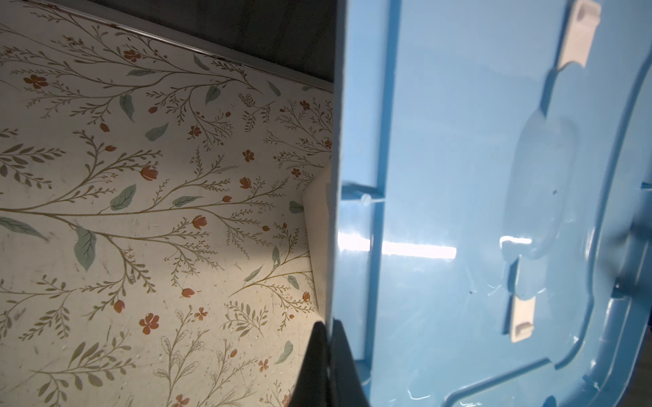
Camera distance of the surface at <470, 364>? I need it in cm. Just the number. 14.1
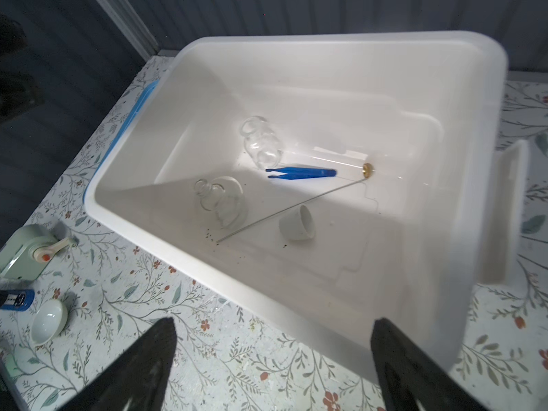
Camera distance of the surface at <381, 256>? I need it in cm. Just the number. 29.0
